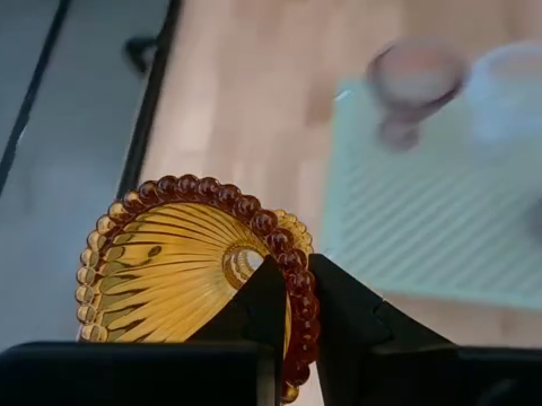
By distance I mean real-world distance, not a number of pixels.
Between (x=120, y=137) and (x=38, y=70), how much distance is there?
2.437ft

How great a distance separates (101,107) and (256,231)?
6.198ft

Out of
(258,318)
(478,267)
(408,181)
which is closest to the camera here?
(258,318)

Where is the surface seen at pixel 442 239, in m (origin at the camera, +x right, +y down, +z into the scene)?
(0.144, 0.031, 0.311)

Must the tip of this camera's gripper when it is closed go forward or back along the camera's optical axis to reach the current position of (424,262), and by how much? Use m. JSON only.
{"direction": "forward", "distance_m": 0.197}

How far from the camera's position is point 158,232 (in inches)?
4.18

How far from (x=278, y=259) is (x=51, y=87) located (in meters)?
2.166

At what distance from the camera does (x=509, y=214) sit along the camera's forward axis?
1.018 feet

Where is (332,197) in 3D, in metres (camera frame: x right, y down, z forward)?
(0.056, -0.005, 0.340)

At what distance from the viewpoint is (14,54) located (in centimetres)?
197.5

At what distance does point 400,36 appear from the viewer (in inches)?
22.23

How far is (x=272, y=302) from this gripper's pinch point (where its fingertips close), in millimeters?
37

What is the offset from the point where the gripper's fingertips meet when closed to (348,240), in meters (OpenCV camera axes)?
(0.061, 0.013, 0.213)

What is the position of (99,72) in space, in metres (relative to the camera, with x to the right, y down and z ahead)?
(-0.868, -0.661, 1.822)

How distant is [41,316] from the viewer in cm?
137.7

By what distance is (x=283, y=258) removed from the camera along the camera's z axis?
0.090 meters

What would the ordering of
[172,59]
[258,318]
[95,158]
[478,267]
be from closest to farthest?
[258,318]
[478,267]
[172,59]
[95,158]

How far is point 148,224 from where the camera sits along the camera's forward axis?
0.343 ft

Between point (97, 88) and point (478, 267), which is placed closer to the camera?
point (478, 267)

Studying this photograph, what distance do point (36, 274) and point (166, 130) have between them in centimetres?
125.4

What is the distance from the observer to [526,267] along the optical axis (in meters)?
0.292

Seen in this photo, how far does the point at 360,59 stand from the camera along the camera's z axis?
0.561m

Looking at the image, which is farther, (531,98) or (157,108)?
(157,108)

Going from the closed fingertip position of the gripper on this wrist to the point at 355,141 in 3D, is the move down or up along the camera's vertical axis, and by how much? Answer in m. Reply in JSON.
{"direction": "up", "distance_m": 0.080}

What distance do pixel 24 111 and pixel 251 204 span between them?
2.163m

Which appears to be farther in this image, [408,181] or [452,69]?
[408,181]

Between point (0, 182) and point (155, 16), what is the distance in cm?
113.3
